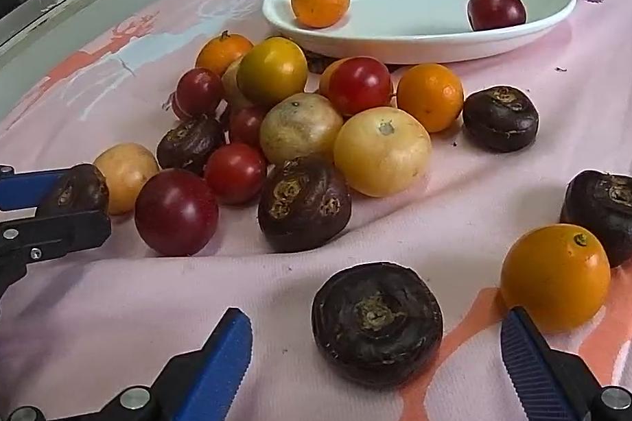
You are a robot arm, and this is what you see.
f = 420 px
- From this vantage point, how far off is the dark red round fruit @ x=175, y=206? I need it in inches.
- 6.5 inches
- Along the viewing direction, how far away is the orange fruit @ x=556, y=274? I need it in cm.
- 12.0 centimetres
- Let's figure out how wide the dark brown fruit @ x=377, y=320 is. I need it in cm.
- 3.8 centimetres
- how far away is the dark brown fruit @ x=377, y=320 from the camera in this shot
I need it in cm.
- 12.3 centimetres
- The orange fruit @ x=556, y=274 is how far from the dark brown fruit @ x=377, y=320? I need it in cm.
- 5.6 centimetres
